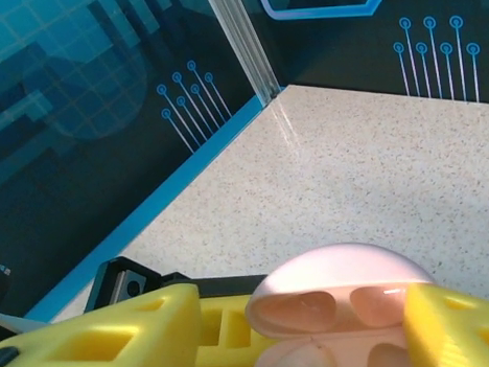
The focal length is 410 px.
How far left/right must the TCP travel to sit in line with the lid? 1.0 centimetres to the right
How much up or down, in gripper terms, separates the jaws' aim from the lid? 0.3 centimetres up
